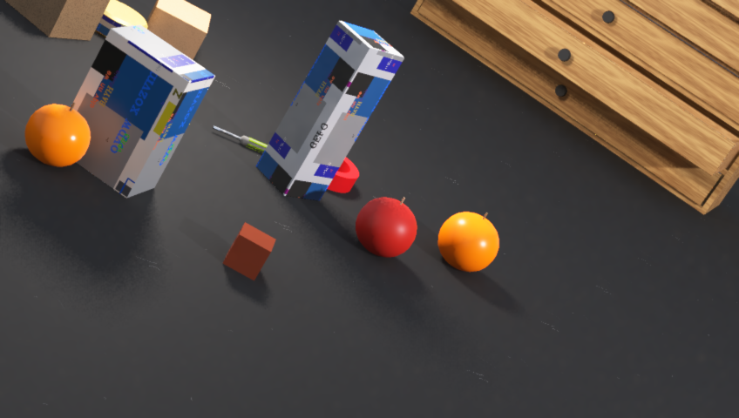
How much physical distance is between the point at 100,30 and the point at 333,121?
40.5 cm

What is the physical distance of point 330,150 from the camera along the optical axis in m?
1.754

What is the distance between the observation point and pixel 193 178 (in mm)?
1646

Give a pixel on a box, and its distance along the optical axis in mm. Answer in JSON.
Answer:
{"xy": [179, 25], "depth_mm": 1978}

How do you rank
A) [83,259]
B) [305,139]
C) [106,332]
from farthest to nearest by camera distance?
1. [305,139]
2. [83,259]
3. [106,332]

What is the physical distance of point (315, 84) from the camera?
1.734m

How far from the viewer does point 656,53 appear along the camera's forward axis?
2983 mm

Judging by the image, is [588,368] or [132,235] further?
[588,368]

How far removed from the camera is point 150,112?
4.811 ft

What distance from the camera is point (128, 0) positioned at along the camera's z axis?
83.79 inches

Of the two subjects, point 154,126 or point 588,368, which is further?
point 588,368

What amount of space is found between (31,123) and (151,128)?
125 millimetres

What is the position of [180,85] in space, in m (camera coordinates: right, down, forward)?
(-0.201, -0.131, 1.450)

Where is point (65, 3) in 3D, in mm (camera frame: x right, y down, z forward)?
(-398, -269, 1785)

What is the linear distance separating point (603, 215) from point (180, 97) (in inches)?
49.34

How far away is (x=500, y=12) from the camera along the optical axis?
2941 millimetres

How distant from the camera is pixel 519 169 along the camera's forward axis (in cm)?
249.6

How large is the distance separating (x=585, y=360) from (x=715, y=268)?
901 mm
